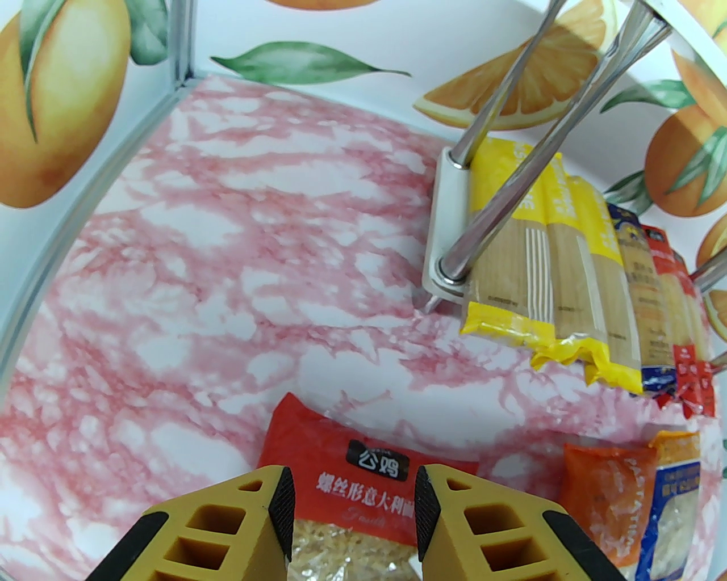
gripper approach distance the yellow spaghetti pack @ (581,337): 17 cm.
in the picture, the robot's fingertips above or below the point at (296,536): Above.
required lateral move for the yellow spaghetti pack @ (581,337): Right.
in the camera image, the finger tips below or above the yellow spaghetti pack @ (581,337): Below.
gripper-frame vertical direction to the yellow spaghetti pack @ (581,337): Down.
